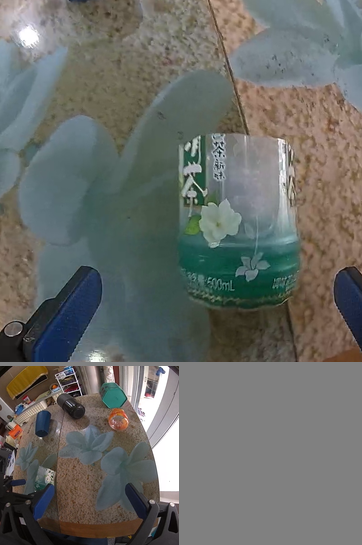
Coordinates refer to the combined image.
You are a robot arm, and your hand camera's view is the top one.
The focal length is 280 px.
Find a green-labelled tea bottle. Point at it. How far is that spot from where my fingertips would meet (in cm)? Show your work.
Where the fingertips would meet: at (221, 262), depth ≈ 13.1 cm
Green-labelled tea bottle: at (239, 224), depth ≈ 11.6 cm
Ahead = object depth - fingertip depth = 11.6 - 13.1 = -1.5 cm
Right of the fingertips ≈ 0.8 cm
Down from the fingertips ≈ -2.0 cm
Total distance = √(ahead² + right² + down²) = √((-1.5)² + 0.8² + (-2.0)²) = 2.6 cm
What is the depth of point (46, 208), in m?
0.169
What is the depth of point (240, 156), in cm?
11.7
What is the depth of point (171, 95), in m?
0.181
